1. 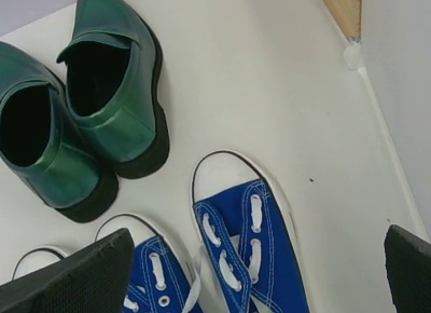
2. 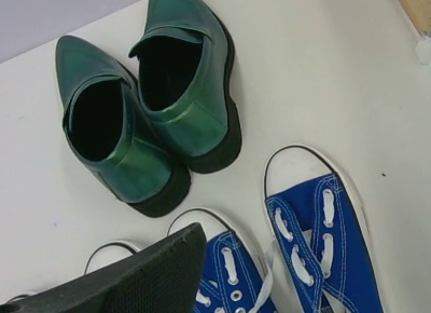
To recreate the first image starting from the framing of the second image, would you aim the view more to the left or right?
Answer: Right.
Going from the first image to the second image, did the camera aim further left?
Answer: Yes.
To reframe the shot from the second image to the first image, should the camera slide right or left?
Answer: Right.
